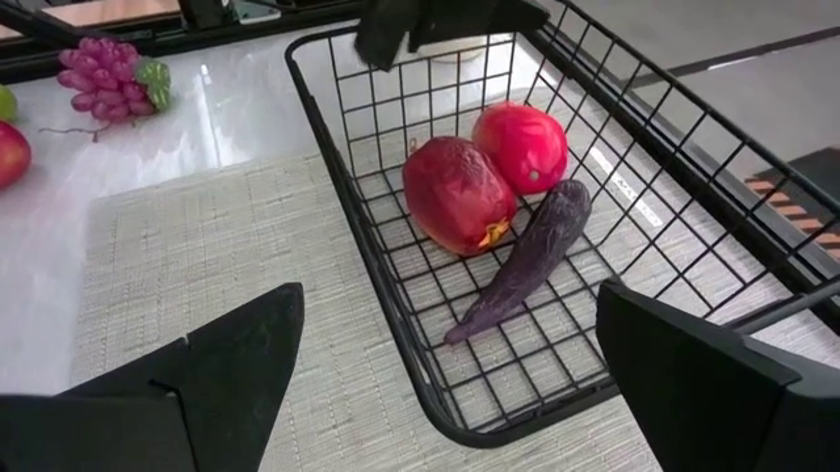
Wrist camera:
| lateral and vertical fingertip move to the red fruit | 6.4 cm to the right, 0.7 cm up |
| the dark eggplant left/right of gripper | Right |
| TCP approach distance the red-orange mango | 18.8 cm |
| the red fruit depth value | 31.2 cm |
